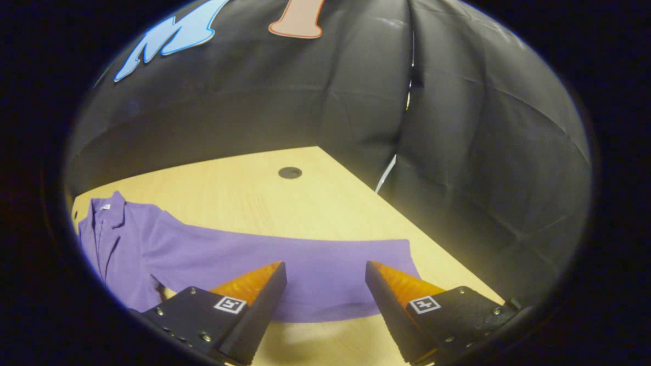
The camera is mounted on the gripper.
The distance between the lens and the surface at <226, 129> is 0.404 m.
The distance between the lens and the surface at <309, 65> is 0.405 m.
In camera coordinates, the surface at <365, 222> has a depth of 0.258 m.
Along the camera's viewing axis, the surface at <428, 123> is 0.478 m out.
When the surface at <308, 183> and the surface at <260, 242> are compared by camera distance, the farther is the surface at <308, 183>.
The camera is separated from the surface at <364, 136> by 0.581 m.
